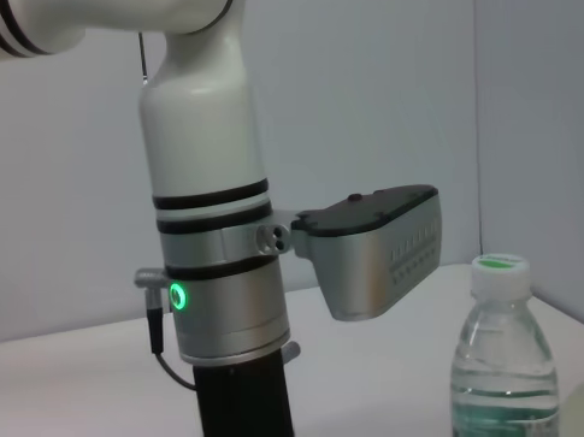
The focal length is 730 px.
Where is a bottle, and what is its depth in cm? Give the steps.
Position in the image: (503, 394)
Endpoints: (458, 345), (548, 345)
Span in pixels = 548 - 458 = 90 px
True span ≈ 4.9 cm
Depth = focal length × true span / span in pixels = 730 × 4.9 / 90 = 39.7 cm
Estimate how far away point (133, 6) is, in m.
0.321
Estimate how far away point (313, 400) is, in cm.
62.2
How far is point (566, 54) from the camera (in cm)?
72.9
